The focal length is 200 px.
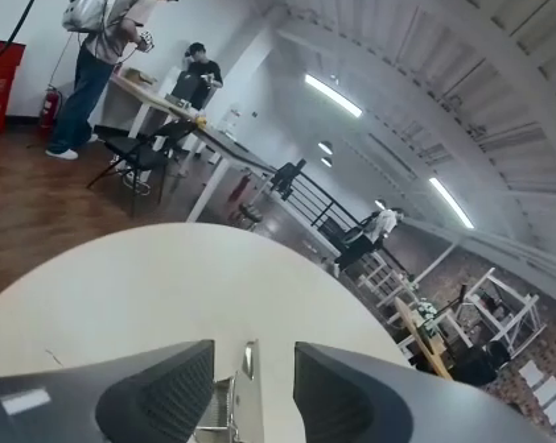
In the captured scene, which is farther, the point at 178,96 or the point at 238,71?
the point at 238,71

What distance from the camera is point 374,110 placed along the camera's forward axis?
2.986 metres

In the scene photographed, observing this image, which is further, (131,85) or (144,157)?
(131,85)

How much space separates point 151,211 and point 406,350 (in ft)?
10.312

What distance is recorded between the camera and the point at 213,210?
1836 mm

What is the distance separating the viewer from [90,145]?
4.128 ft

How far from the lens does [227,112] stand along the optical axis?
9.406 ft

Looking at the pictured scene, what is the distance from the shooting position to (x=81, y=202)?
0.791 metres

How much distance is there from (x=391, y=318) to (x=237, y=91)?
4030 mm

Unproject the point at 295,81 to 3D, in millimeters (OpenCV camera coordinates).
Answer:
(349, -2518, 3290)

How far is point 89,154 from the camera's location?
1.156m

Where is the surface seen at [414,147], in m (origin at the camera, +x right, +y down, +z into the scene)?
(2.229, -1.273, 2.967)

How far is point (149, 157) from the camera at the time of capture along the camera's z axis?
40.36 inches

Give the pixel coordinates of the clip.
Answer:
(247, 439)

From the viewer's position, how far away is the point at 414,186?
137.94 inches

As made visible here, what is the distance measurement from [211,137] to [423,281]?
4.040 m

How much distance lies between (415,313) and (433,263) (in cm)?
310.8

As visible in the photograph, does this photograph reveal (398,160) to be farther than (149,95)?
Yes
